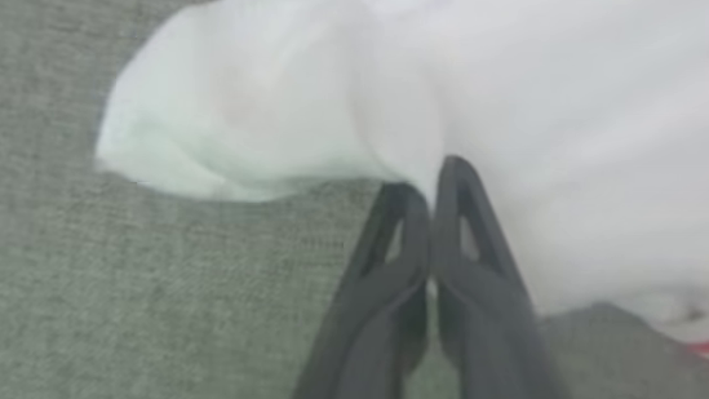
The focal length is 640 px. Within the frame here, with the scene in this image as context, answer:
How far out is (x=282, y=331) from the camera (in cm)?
12.7

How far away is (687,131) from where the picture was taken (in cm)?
10.4

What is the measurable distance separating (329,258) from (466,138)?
3.6cm

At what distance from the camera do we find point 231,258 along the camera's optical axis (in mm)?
128

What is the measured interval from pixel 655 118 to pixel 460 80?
1.41 inches

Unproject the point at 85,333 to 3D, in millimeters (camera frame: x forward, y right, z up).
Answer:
(132, -50, -25)

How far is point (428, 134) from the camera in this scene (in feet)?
0.346

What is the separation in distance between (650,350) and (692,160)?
0.039 m

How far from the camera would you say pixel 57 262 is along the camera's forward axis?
13.2 cm

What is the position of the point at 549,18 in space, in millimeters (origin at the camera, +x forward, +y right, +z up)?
(111, 36, 34)

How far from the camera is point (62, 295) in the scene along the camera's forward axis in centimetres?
13.2

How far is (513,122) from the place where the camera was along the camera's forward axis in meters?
0.109

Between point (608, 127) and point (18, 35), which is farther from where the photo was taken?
point (18, 35)

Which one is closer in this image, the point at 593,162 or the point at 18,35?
the point at 593,162

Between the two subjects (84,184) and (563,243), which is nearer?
(563,243)

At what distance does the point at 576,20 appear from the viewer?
11.0 cm

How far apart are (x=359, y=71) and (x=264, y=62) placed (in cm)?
1.7

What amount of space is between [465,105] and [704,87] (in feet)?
0.143

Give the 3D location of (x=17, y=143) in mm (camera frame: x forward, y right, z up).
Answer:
(133, -64, 11)

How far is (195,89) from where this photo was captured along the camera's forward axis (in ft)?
0.369

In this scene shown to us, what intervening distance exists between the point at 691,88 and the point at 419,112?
0.163 feet
